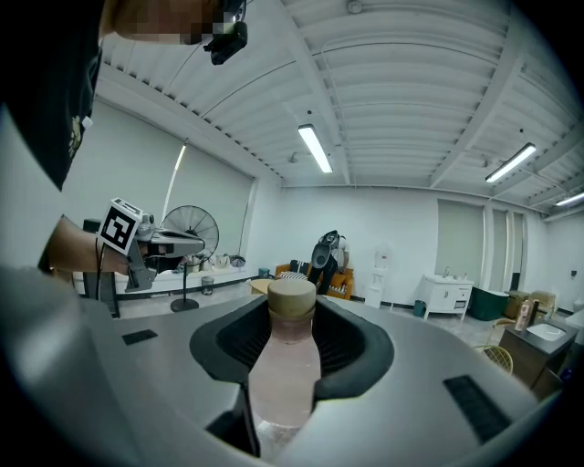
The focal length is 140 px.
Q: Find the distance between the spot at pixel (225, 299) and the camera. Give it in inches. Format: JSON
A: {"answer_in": 83.4}
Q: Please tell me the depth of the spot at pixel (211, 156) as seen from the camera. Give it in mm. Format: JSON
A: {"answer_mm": 2303}
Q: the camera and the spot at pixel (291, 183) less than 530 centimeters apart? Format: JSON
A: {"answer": true}
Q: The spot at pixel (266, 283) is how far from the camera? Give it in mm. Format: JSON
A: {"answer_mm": 2119}
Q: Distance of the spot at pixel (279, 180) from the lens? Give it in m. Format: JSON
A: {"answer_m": 3.923}
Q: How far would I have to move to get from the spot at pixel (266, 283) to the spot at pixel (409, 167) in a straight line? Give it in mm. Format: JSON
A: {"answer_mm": 3447}
